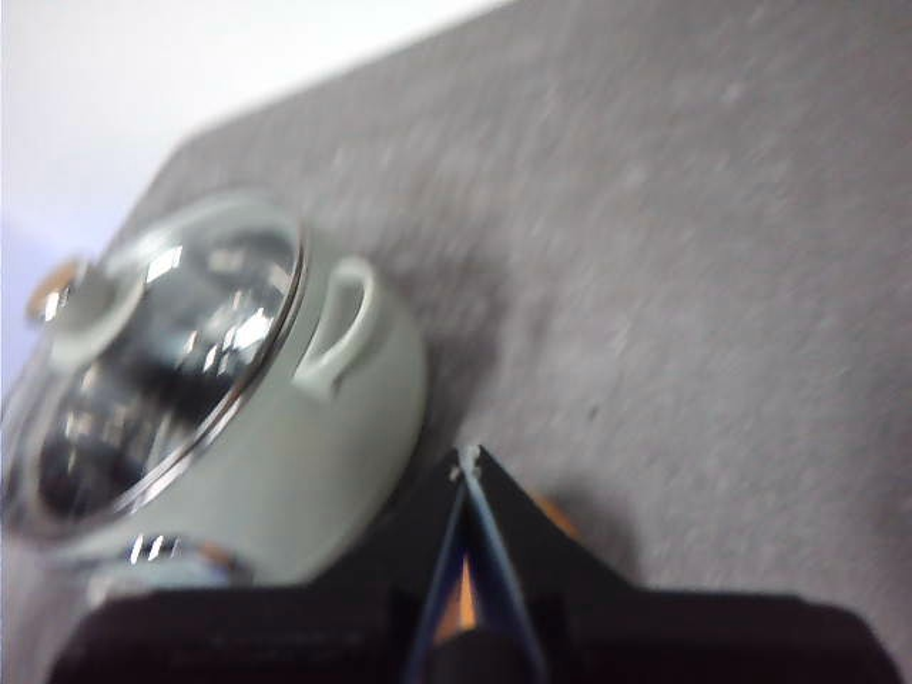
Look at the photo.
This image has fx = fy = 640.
The way the lid must go, vertically in the frame, to land at the pot at (x=191, y=445) is down.
To reach the horizontal middle of the picture, the lid must slide right.
the pot at (x=191, y=445) is the destination; in depth from the camera, the lid goes closer
